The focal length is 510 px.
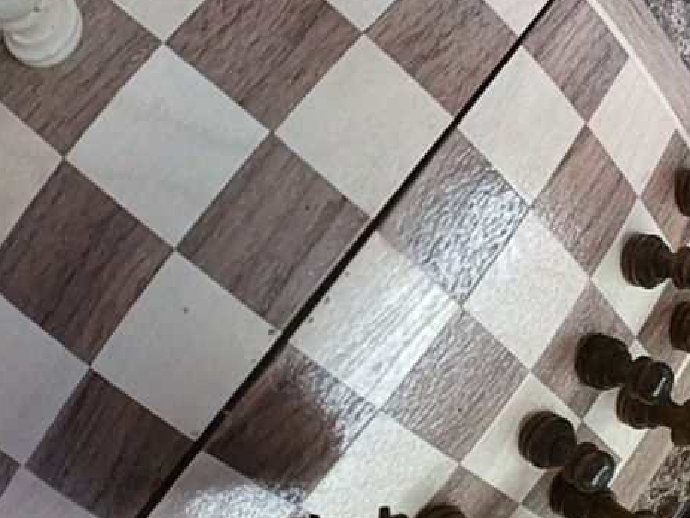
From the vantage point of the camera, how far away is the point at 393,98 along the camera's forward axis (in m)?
0.108

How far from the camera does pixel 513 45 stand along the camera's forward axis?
11.6 centimetres

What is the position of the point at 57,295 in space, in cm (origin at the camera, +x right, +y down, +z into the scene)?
(-5.8, 0.7, 9.2)

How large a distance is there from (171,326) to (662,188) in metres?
0.143

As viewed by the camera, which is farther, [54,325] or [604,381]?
[604,381]

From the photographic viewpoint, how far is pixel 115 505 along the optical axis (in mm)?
98

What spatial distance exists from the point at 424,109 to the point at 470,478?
9.4 cm

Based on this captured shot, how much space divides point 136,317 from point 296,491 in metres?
0.054

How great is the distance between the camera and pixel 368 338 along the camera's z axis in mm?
112

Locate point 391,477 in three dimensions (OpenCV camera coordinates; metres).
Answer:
(0.012, 0.053, 0.118)

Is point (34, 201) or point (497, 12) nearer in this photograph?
point (34, 201)

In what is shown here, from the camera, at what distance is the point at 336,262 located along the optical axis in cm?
10.8

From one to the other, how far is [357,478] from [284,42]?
0.328ft

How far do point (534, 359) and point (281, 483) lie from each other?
71 millimetres

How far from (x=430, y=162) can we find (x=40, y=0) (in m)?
0.086

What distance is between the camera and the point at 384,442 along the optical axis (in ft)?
0.380

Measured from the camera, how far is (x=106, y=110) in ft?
0.300

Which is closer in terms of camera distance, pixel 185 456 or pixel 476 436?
pixel 185 456

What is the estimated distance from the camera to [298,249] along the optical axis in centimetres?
10.5

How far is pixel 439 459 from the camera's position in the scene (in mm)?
121

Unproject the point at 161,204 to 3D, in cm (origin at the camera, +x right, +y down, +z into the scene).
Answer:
(-3.6, -1.1, 9.7)
